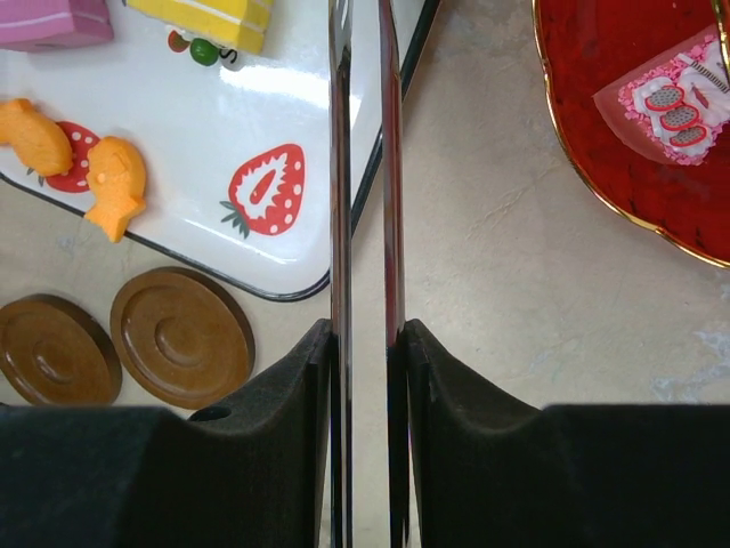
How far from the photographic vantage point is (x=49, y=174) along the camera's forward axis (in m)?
0.283

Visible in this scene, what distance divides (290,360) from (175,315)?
0.783 feet

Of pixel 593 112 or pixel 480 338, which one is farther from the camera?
pixel 480 338

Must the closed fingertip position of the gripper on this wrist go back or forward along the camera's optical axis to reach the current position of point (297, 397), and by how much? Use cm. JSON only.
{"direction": "back", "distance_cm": 6.6}

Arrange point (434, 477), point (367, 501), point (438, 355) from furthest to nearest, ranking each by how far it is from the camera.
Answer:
1. point (367, 501)
2. point (438, 355)
3. point (434, 477)

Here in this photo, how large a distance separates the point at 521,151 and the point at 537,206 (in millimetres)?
31

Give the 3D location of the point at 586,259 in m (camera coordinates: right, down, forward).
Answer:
(0.119, -0.011, 0.248)

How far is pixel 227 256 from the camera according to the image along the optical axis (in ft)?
0.938

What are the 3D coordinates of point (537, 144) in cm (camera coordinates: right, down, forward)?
(8.7, -7.1, 23.4)

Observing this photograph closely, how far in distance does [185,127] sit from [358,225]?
12.1cm

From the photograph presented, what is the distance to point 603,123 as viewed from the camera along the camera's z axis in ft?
0.710

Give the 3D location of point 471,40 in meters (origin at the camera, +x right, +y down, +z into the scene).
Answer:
(0.050, -0.121, 0.224)

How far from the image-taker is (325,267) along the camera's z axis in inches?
10.50

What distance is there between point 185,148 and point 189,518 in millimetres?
274

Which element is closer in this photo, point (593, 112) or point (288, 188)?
point (593, 112)

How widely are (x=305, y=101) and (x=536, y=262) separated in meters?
0.159

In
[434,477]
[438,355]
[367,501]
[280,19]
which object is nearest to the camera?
[434,477]

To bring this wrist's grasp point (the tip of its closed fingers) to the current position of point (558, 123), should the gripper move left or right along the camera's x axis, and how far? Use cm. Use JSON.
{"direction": "right", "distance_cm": 8.2}

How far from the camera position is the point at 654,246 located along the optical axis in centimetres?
23.8

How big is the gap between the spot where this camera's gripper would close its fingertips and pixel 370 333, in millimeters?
145

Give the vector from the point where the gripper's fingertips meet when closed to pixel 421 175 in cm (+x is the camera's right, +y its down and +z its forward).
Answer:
(2.9, -7.5, 10.3)

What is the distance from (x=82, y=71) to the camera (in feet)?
0.888

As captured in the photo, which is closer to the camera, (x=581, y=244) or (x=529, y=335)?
(x=581, y=244)

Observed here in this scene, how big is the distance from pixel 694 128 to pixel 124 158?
0.963 feet

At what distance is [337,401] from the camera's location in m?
0.125

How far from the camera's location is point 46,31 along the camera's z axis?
23.8cm

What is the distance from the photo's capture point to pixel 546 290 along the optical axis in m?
0.259
